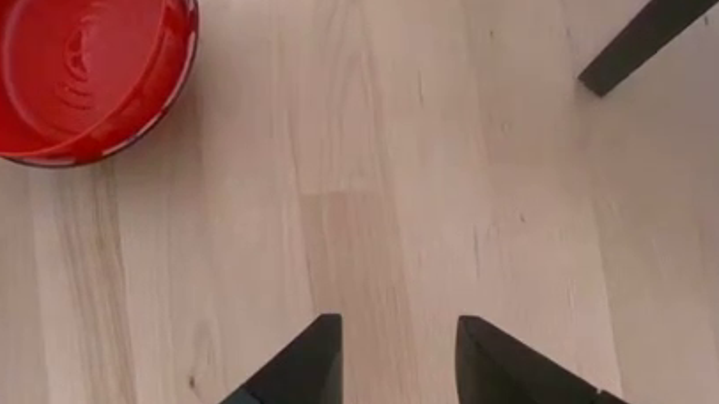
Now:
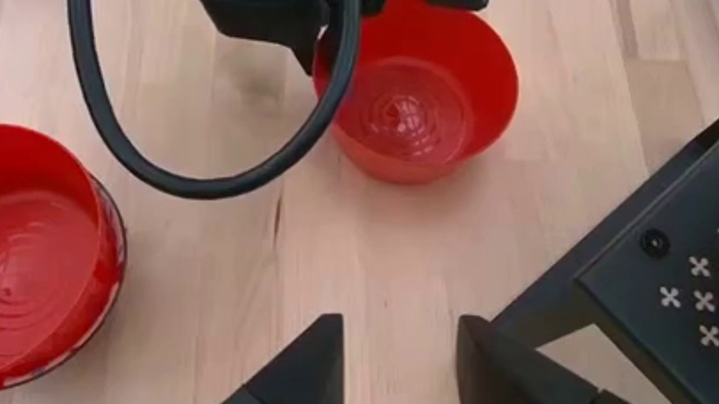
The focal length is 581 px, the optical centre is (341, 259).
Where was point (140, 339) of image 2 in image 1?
[229, 108]
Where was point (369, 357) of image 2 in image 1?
[477, 95]
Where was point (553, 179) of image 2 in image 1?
out of view
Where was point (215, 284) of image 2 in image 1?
[297, 39]
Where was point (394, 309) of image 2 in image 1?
[500, 39]
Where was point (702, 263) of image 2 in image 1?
out of view
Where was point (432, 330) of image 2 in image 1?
[547, 57]
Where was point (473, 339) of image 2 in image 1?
on the gripper
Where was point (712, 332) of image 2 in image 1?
out of view
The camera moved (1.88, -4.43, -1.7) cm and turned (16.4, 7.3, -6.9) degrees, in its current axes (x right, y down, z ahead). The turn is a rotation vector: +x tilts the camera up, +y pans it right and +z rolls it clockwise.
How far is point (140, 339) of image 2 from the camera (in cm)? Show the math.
In image 1: (229, 108)
Lens distortion: small
Corrected for the turn = (229, 108) rotated by (-16.4, -7.3, 6.9) degrees = (164, 259)
Shift in y = 259 - 339 = -80 px
Pixels from centre = 259 - 259 = 0 px
Depth = (focal length * move down - pixels from centre * move ahead) / shift = (581 * (-4.43) - 0 * (-1.7)) / (-80) = (-2573.83 - 0) / (-80) = -2573.83 / (-80) = 32.2 cm
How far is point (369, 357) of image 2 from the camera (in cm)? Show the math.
In image 1: (477, 95)
Lens distortion: small
Corrected for the turn = (477, 95) rotated by (-16.4, -7.3, 6.9) degrees = (405, 279)
Shift in y = 279 - 357 = -78 px
Pixels from centre = 279 - 259 = 20 px
Depth = (focal length * move down - pixels from centre * move ahead) / shift = (581 * (-4.43) - 20 * (-1.7)) / (-78) = (-2573.83 - (-34)) / (-78) = -2539.83 / (-78) = 32.6 cm
